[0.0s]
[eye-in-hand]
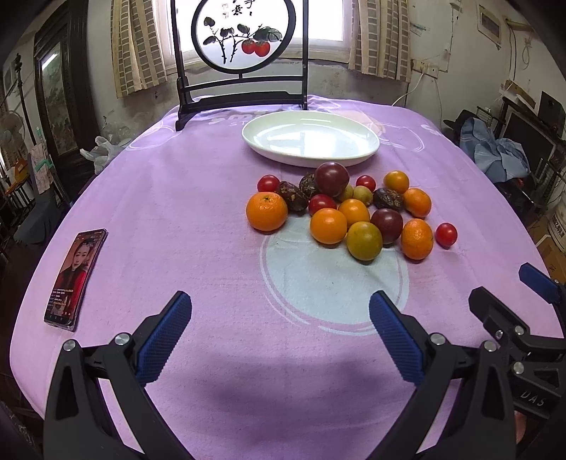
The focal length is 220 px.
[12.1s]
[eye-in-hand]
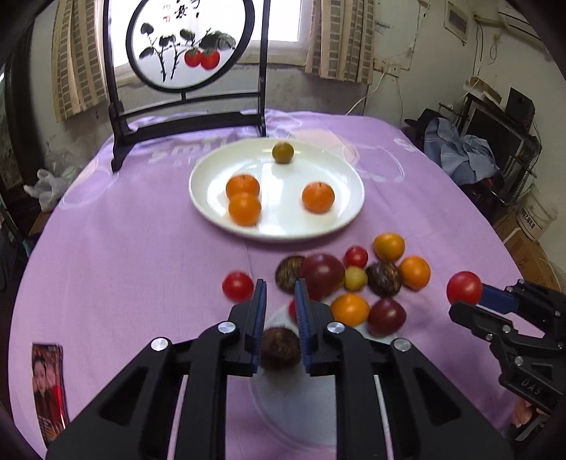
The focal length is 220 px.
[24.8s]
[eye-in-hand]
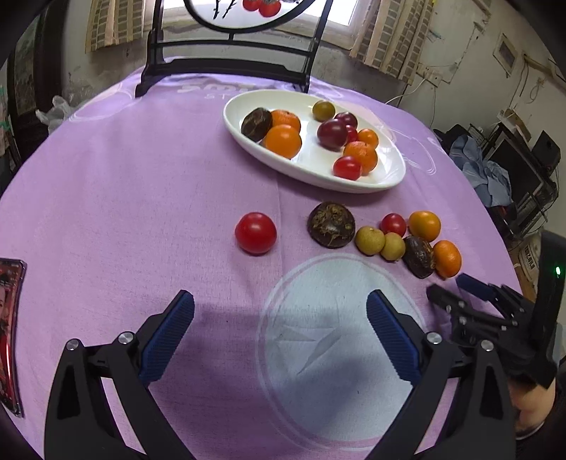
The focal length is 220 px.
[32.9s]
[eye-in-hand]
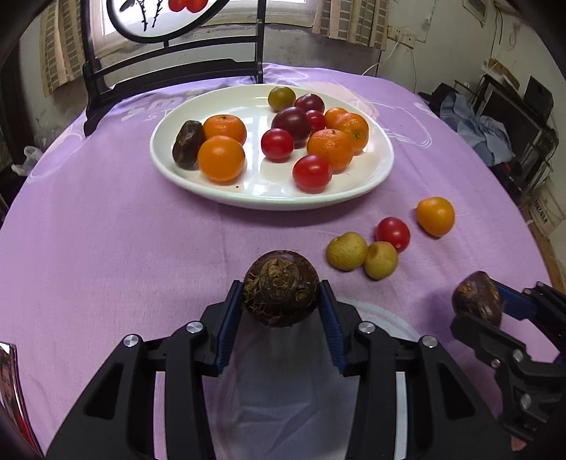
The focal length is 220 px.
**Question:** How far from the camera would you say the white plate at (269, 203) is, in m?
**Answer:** approximately 0.135 m

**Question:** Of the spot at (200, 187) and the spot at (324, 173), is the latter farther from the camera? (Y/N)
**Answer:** Y

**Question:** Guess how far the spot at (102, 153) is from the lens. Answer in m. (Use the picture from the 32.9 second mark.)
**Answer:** approximately 0.212 m

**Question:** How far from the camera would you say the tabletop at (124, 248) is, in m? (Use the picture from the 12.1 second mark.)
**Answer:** approximately 0.238 m

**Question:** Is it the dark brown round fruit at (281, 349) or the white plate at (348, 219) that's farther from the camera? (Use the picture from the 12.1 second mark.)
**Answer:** the white plate

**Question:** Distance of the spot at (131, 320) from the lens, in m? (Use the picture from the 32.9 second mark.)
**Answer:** approximately 0.114 m

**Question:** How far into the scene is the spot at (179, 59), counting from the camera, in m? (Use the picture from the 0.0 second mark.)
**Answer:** approximately 0.408 m

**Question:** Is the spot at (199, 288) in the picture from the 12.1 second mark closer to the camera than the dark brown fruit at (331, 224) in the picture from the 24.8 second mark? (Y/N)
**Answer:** N

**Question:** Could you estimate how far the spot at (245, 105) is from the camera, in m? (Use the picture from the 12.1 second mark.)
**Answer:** approximately 0.966 m

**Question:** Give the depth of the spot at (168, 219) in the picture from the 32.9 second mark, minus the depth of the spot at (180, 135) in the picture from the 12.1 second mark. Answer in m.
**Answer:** -0.293 m

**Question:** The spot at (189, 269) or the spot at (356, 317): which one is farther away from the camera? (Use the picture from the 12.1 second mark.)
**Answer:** the spot at (189, 269)

